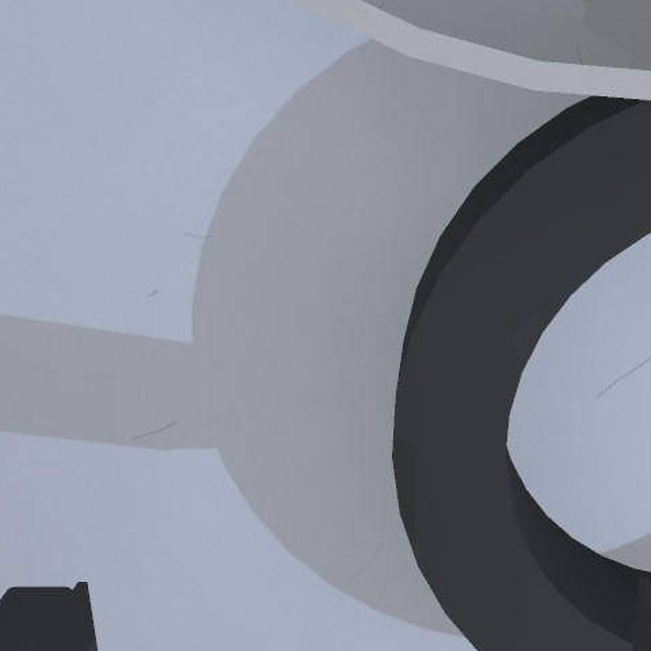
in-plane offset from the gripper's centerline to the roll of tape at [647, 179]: Right by 1 inch, up by 2 inches.
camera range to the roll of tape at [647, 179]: 5 inches.
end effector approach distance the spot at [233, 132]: 2 inches.
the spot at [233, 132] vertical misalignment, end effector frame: Up by 2 inches.
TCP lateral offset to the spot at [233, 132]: Left by 1 inch.
